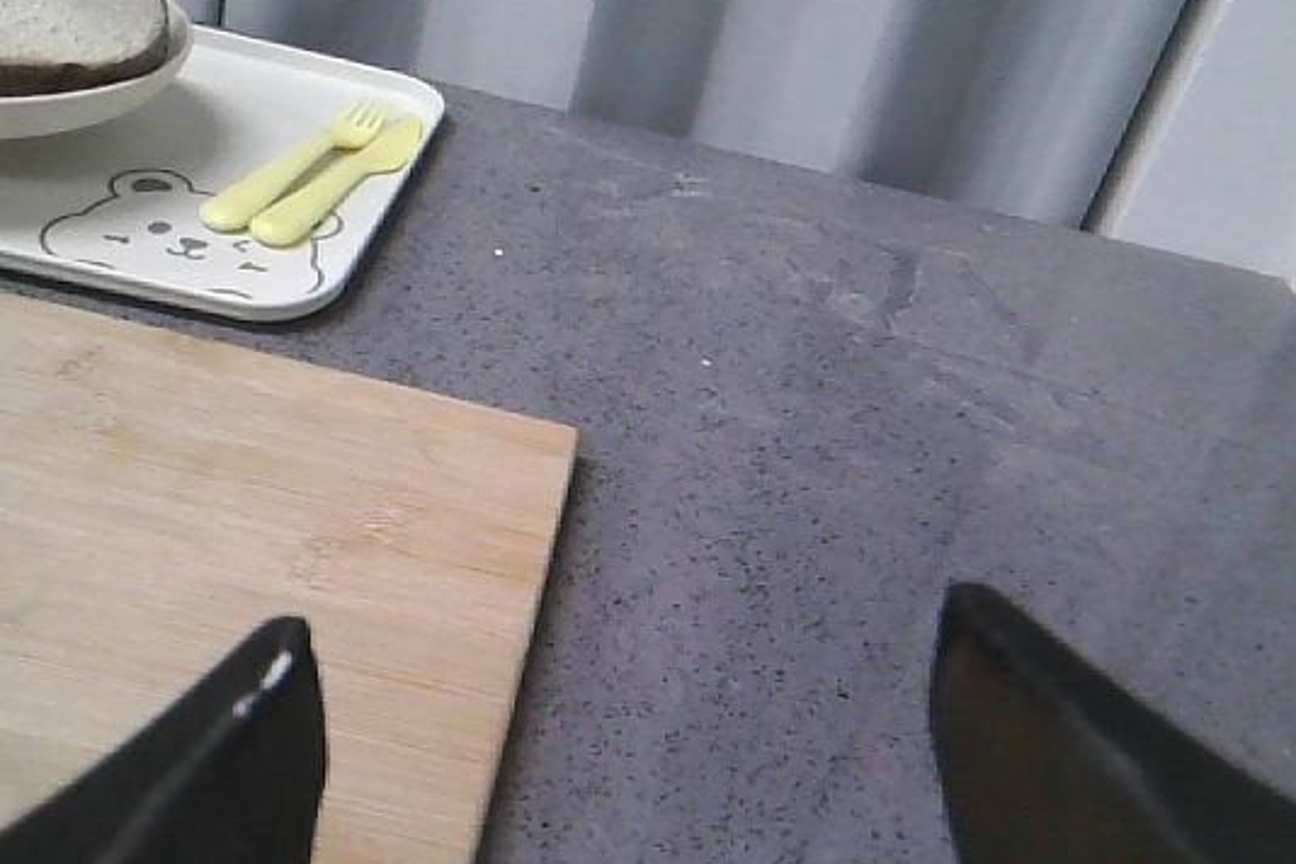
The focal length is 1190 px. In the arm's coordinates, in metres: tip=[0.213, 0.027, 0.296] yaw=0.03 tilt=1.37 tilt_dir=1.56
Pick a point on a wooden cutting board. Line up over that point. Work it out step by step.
Wooden cutting board: at (83, 493)
Going straight down, the gripper lands: below the picture
Gap right in the picture: about -0.139 m
Gap up in the picture: about 0.202 m
Picture right, in the arm's axes = (cos(yaw), sin(yaw)) = (cos(0.03), sin(0.03)) = (1.000, 0.030)
Picture up, in the arm's axes = (-sin(yaw), cos(yaw)) = (-0.030, 1.000)
Move = gap right * picture right + gap up * picture up = -0.139 * (1.000, 0.030) + 0.202 * (-0.030, 1.000) = (-0.145, 0.198) m
Goal = tip + move = (0.213, 0.027) + (-0.145, 0.198) = (0.068, 0.225) m
Distance to move = sqrt((-0.145)^2 + 0.198^2) = 0.245 m
Lined up before the move (within 0.02 m)? 0.245 >= 0.02, so no
